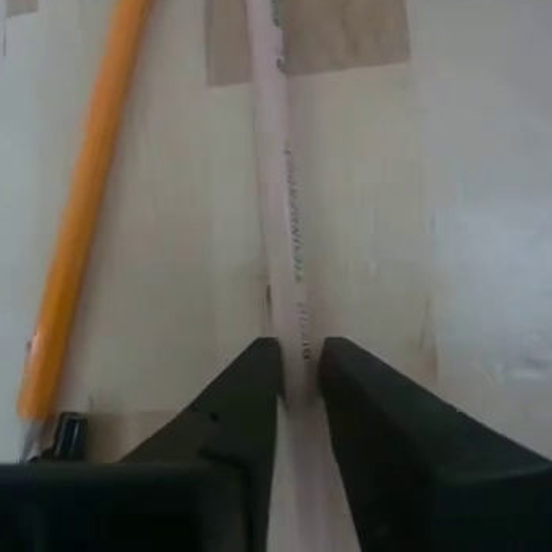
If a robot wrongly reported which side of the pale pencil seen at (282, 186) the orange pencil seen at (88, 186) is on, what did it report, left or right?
right

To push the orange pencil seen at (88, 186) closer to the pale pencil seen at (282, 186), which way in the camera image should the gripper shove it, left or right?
right

